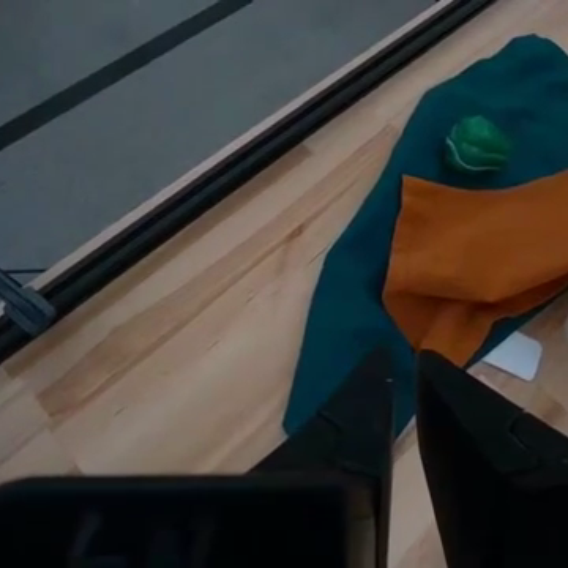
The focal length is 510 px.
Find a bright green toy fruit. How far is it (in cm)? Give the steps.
Position in the image: (477, 144)
Edges: (445, 143), (510, 143)
Size in pixels = 510 - 445 = 65 px
Actual size ≈ 5.6 cm
Distance from the camera = focal length * actual size / size in pixels = 510 * 5.6 / 65 = 43.9 cm
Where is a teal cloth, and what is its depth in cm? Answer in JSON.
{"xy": [527, 87], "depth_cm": 50.9}
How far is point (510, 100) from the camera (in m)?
0.500
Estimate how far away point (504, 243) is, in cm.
39.7
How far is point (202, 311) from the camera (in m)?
0.396
